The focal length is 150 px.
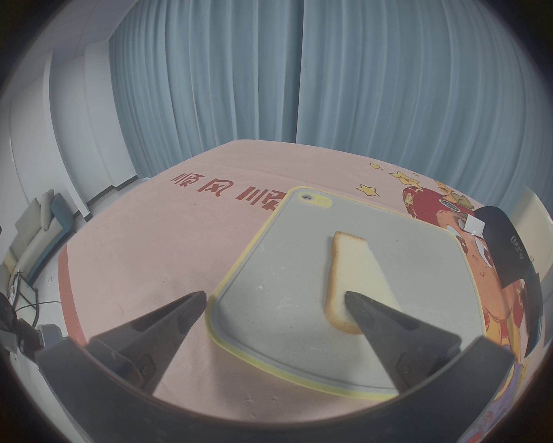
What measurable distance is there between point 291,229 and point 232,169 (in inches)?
7.60

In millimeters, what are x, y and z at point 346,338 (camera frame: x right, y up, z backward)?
(45, -74, -74)

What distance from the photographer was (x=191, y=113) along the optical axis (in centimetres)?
101.0

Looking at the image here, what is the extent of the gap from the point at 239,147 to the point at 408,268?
0.46m

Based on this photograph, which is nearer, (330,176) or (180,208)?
(180,208)

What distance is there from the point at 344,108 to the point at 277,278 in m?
0.93

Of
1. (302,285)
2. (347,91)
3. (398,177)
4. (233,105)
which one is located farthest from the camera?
(233,105)

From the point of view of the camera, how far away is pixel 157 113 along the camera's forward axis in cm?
110.0

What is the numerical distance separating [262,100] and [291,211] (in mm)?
962

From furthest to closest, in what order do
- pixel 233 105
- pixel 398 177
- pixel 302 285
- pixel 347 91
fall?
pixel 233 105
pixel 347 91
pixel 398 177
pixel 302 285

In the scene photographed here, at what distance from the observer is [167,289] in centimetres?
9.9

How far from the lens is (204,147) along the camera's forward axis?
119.1cm

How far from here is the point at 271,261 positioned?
0.393 feet

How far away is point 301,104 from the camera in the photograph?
2.262 feet

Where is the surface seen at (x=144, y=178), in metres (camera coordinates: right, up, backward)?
(-2.276, 0.741, -2.006)

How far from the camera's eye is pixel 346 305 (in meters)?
0.08

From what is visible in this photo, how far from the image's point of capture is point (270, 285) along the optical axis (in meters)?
0.10

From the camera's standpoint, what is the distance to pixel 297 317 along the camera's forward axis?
0.09 meters

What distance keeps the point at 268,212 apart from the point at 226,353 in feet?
0.45

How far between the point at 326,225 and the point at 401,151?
90.9 centimetres

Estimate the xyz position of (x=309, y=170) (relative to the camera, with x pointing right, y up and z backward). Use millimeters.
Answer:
(62, 95, -266)

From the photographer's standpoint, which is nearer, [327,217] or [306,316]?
[306,316]

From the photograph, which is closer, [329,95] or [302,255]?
[302,255]
